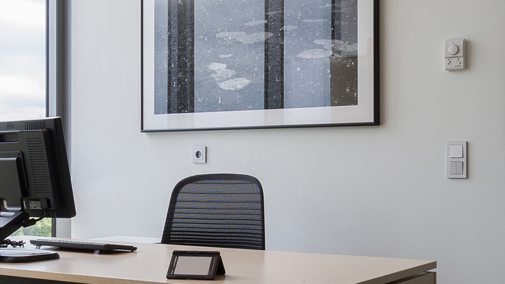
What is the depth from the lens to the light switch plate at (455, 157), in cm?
319.1
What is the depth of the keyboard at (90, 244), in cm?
264.2
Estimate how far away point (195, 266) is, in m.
1.99
